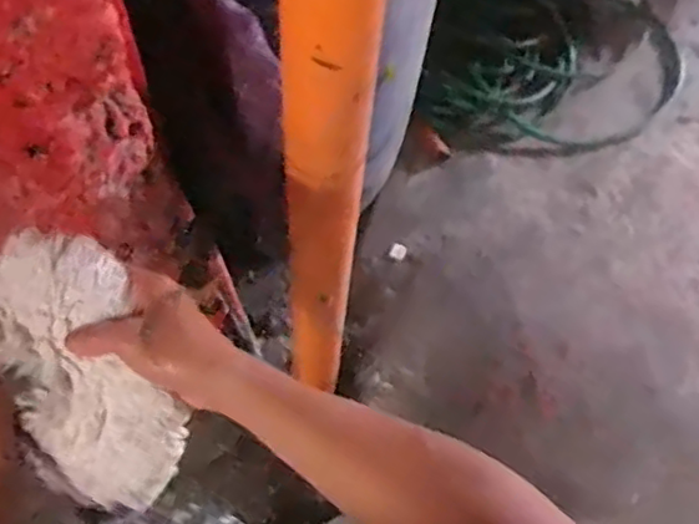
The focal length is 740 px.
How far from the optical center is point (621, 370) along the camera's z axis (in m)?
1.47

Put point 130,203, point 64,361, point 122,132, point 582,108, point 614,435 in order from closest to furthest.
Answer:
point 64,361 → point 122,132 → point 130,203 → point 614,435 → point 582,108

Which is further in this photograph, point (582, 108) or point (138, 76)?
point (582, 108)

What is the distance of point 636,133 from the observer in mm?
1595

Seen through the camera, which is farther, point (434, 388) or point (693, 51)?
point (693, 51)

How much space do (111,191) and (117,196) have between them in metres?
0.01

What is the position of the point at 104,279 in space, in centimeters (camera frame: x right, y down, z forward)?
(-18.1, 1.3, 53.8)

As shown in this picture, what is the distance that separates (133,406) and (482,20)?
1.42 meters

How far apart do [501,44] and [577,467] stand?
92.5 cm

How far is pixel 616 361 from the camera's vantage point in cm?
147.8

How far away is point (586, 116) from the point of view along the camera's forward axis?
5.295 ft

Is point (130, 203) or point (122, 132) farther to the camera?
point (130, 203)

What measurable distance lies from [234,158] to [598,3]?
983 mm

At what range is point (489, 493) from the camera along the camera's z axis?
0.40 meters

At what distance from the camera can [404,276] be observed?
4.880 feet

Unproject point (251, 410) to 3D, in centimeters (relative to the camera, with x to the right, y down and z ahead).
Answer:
(-6.4, 9.6, 47.4)

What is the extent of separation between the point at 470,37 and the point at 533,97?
0.20 m

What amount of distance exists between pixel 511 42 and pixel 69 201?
4.067 feet

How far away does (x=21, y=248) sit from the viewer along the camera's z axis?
22.99 inches

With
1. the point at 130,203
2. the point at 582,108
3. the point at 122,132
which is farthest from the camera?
the point at 582,108

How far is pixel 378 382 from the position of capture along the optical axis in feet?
4.93

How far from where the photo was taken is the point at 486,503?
40.2 centimetres

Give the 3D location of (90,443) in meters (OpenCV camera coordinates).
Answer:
(-0.202, 0.142, 0.566)
